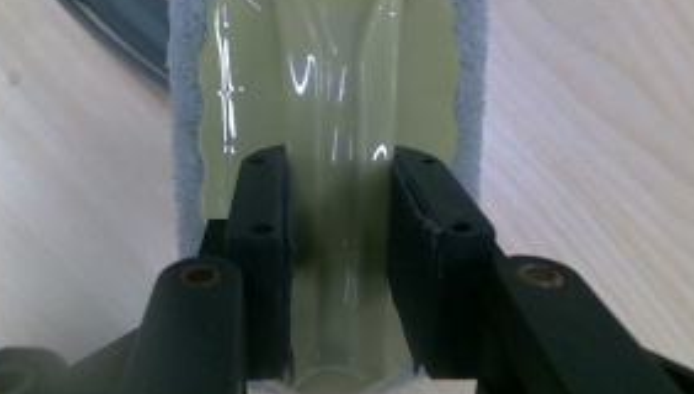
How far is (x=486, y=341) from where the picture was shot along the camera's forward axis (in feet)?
0.265

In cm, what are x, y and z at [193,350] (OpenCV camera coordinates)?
(-1.7, 1.7, 5.8)

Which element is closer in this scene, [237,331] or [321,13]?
[237,331]

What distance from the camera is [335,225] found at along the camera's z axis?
10.0cm

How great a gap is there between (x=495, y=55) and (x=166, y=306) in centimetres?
21.8

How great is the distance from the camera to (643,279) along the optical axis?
28.4 centimetres

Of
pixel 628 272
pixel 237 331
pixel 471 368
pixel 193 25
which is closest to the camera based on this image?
pixel 237 331

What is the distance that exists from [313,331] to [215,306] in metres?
0.042

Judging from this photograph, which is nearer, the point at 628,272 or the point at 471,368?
the point at 471,368

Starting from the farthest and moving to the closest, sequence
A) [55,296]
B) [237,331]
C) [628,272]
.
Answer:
[628,272], [55,296], [237,331]

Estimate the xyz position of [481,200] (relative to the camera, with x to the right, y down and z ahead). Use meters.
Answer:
(0.063, 0.001, 0.264)

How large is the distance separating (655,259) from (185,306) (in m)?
0.277

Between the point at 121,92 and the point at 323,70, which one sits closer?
the point at 323,70

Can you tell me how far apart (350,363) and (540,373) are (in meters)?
0.051

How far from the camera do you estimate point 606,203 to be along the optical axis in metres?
0.272

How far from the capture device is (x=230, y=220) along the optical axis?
0.078 meters

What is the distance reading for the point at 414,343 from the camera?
0.293ft

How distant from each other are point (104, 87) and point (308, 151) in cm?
17.2

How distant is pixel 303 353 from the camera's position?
0.105 metres

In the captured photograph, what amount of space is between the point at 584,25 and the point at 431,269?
0.697 feet

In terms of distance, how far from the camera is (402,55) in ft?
0.365

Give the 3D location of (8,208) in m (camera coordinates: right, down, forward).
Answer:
(-0.159, 0.006, 0.236)

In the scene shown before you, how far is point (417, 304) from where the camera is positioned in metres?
0.087
